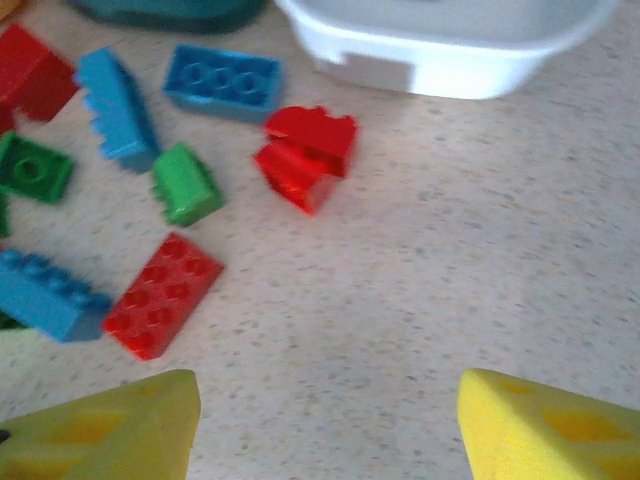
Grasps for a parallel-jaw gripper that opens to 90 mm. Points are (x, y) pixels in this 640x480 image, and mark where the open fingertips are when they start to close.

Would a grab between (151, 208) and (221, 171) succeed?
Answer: Yes

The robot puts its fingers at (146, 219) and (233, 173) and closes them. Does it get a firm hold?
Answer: Yes

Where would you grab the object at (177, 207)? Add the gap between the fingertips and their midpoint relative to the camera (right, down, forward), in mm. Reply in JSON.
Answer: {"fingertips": [[147, 215], [229, 168]], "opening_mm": 55, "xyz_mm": [-77, -30, 226]}

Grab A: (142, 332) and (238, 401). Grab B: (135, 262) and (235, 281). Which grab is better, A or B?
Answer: B

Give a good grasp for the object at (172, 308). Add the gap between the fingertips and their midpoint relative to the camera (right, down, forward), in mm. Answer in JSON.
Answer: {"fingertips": [[133, 268], [207, 323]], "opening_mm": 54, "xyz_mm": [-85, 29, 219]}

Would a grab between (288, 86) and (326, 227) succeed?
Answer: No

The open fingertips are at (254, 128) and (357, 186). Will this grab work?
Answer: Yes

